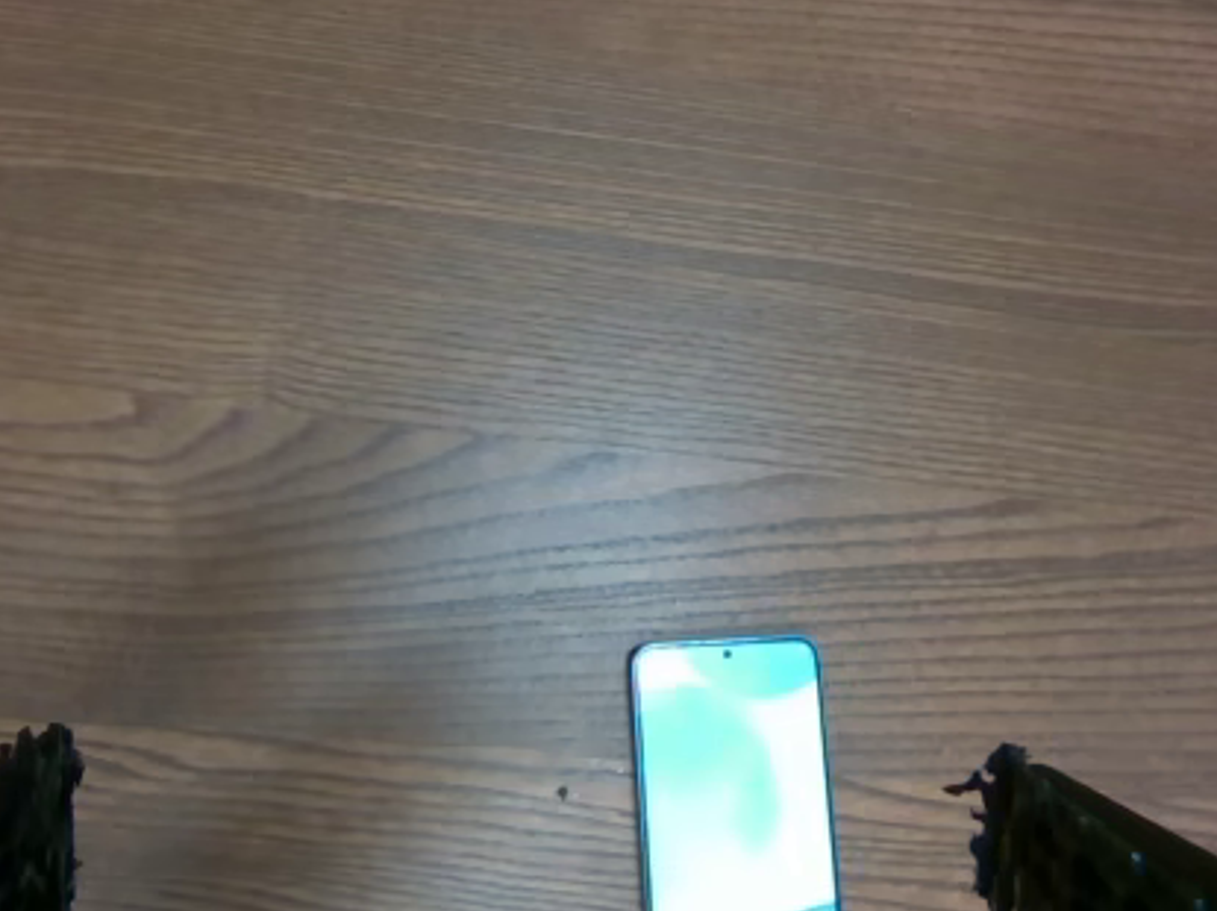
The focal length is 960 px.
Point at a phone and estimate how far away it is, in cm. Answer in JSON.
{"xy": [727, 695], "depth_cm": 36.9}
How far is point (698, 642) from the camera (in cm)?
37.1
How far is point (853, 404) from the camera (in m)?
0.404
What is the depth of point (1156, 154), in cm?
44.6
